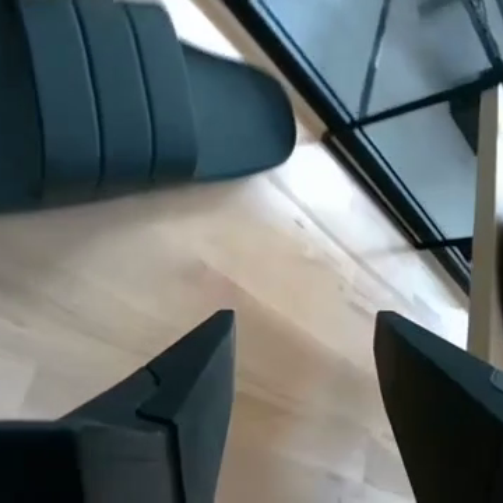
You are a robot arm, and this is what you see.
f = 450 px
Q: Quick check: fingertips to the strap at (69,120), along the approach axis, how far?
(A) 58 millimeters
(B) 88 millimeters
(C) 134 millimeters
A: B
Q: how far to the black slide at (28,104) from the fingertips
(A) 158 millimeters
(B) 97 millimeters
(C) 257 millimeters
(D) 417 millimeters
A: A
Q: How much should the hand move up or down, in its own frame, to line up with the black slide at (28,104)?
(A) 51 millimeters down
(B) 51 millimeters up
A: B
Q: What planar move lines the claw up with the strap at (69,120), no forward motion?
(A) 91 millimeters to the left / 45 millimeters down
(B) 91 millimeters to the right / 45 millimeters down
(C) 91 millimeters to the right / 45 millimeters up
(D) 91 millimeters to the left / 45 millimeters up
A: D
